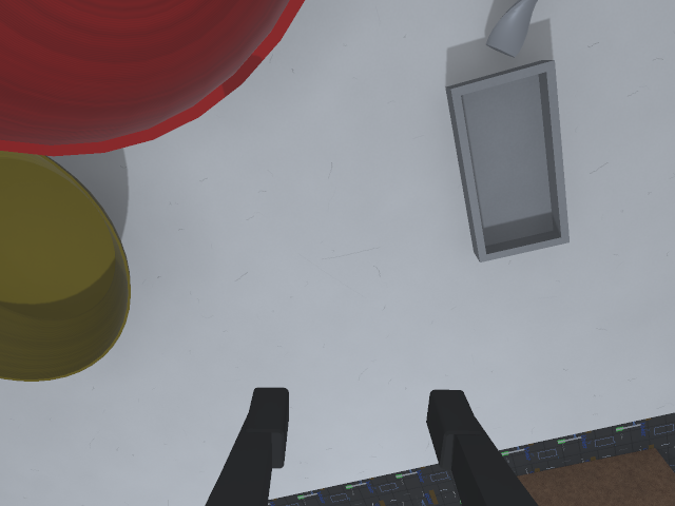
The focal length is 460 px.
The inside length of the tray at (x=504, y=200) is 6.4 cm.
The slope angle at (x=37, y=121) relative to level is 71 degrees.
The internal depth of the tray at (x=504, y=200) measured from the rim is 0.8 cm.
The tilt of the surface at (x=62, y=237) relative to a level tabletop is 0 degrees.
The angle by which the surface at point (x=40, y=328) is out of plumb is 39 degrees.
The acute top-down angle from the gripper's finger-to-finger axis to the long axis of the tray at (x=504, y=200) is 73 degrees.
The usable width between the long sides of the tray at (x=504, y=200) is 3.0 cm.
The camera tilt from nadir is 23 degrees.
